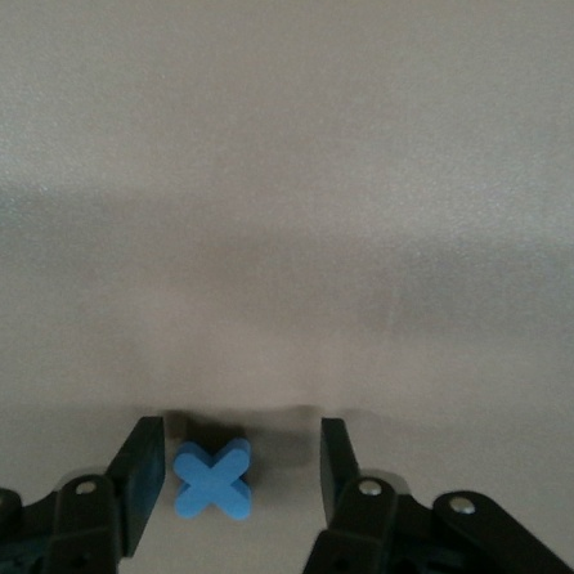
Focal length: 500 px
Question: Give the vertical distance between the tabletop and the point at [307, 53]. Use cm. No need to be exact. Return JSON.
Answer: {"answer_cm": 0}

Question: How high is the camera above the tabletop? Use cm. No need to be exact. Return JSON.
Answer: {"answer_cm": 15}

